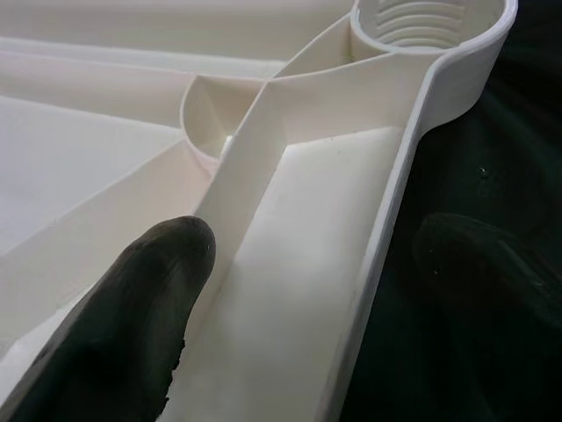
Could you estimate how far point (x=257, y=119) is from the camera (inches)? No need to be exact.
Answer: About 6 inches
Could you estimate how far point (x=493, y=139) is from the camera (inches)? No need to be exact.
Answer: About 6 inches
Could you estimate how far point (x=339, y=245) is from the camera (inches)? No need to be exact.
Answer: About 5 inches
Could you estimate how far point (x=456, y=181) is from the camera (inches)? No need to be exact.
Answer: About 6 inches
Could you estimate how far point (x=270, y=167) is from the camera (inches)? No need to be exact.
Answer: About 6 inches
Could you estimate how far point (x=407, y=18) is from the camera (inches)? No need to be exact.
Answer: About 7 inches
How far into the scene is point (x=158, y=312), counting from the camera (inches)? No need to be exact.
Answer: About 3 inches
